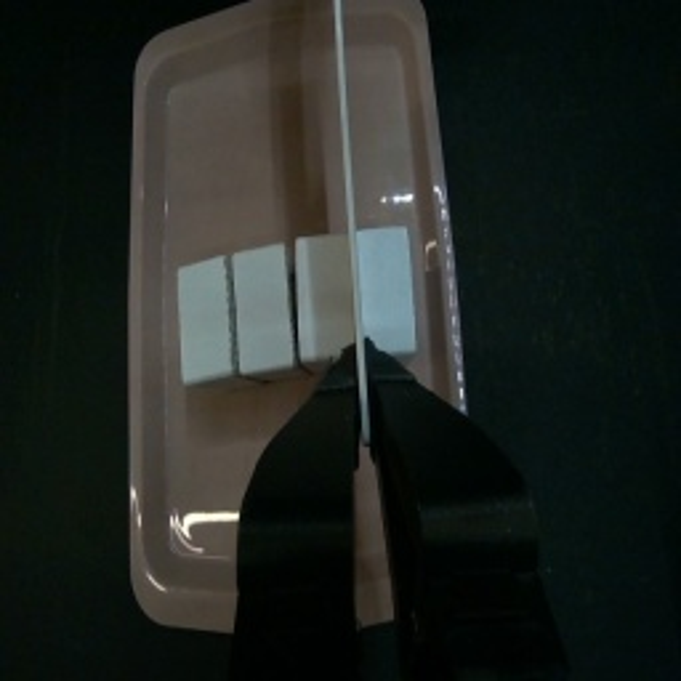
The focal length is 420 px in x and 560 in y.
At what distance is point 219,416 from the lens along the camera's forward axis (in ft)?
0.648

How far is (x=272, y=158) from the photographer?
213mm

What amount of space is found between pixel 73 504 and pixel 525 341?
222 mm

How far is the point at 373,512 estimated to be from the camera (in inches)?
7.11

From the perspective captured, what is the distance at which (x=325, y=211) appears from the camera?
205 mm

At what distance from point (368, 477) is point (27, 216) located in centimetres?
21.0

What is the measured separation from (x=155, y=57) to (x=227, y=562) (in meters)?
0.198

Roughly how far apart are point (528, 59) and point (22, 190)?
276 millimetres

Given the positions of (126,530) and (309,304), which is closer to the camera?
(309,304)

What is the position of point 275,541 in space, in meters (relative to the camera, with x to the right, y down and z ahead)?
(-0.012, 0.026, 0.071)

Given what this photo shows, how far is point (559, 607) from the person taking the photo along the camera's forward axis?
173 mm

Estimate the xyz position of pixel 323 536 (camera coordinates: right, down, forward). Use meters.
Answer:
(-0.003, 0.025, 0.071)

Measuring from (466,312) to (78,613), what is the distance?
0.208 m

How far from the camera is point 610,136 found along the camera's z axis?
203mm

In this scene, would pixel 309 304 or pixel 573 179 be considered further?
pixel 573 179

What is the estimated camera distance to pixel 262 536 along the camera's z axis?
2.81 inches

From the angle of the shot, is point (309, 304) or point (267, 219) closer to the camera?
point (309, 304)

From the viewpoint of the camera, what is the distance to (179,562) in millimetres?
188

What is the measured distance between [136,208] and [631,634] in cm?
26.6

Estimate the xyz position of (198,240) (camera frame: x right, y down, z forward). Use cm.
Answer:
(-7.3, -3.7, 21.0)

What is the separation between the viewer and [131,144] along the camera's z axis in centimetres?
22.5
